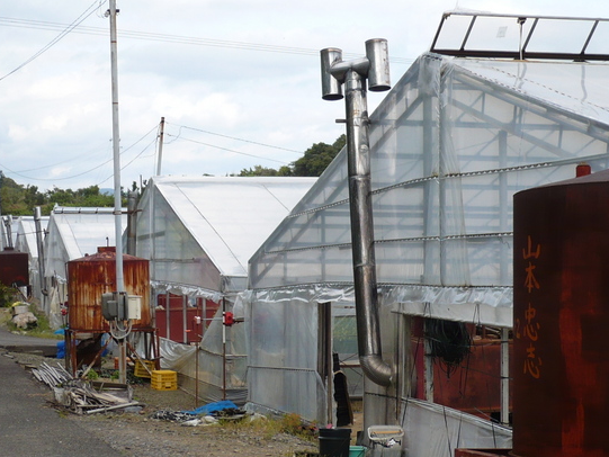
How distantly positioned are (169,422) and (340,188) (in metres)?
5.63

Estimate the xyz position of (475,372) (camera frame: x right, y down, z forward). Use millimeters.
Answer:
(2265, 1900, 11932)

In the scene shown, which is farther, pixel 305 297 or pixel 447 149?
pixel 305 297

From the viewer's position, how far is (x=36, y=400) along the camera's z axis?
729 inches

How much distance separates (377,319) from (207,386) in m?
9.05

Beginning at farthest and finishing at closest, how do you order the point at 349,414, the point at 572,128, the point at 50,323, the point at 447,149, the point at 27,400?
the point at 50,323
the point at 27,400
the point at 349,414
the point at 447,149
the point at 572,128

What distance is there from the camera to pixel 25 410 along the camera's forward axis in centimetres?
1712

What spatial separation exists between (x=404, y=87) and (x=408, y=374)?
387 centimetres

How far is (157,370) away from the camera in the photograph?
22.4 metres

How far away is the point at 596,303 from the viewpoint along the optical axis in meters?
5.04

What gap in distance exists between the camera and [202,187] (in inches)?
952

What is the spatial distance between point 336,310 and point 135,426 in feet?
18.0

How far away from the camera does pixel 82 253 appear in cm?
3396

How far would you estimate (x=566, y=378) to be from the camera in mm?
5124

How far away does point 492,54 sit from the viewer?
11.9 m

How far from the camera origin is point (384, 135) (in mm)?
12786

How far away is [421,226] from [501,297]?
7.58 feet

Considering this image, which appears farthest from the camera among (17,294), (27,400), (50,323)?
(17,294)

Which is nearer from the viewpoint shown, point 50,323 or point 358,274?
point 358,274

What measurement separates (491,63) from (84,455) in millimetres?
7774

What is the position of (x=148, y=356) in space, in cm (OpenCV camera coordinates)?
(-425, 347, 2455)

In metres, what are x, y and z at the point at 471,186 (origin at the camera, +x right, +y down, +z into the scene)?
(1.95, -0.49, 10.56)

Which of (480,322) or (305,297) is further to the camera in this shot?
(305,297)
